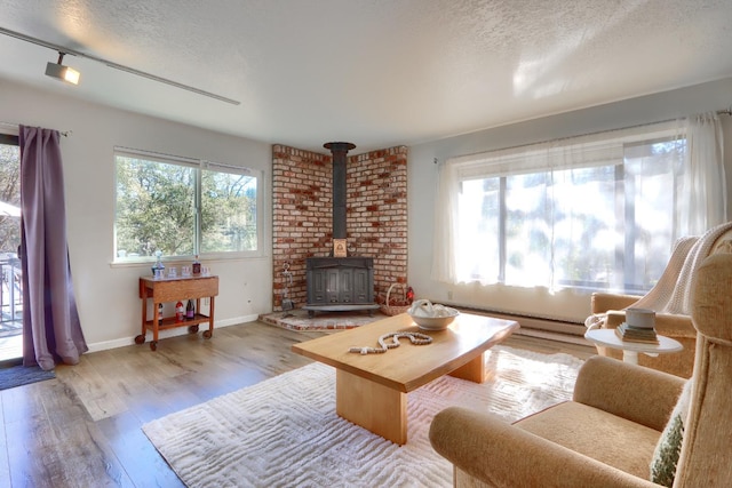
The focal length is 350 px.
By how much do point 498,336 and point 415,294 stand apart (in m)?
2.48

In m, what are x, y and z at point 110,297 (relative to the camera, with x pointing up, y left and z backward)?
(-0.51, 2.45, -3.31)

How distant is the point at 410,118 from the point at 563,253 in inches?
82.4

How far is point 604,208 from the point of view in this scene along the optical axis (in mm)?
3283

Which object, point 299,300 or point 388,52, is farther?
point 299,300

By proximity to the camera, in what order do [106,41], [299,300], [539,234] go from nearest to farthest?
[106,41] → [539,234] → [299,300]

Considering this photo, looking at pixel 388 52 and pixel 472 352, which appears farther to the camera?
pixel 388 52

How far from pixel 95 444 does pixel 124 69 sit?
7.91ft

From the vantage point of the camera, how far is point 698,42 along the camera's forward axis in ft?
7.37

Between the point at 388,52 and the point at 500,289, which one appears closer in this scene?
the point at 388,52

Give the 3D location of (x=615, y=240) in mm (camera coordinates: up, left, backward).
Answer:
(32, -2334, -3227)

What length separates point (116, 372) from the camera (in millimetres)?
2725

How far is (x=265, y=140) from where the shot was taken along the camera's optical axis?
443cm

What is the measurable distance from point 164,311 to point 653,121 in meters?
5.03

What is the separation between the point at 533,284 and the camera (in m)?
3.68

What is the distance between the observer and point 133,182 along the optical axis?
11.4ft

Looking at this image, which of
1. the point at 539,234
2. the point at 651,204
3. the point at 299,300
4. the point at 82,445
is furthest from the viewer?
the point at 299,300

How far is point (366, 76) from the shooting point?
2660mm

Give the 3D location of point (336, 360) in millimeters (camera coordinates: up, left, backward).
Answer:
(-593, 148, -1755)

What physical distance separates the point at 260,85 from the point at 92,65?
115 centimetres

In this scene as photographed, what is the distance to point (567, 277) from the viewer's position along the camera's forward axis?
137 inches

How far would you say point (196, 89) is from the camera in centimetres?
284

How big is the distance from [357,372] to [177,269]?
2927 mm
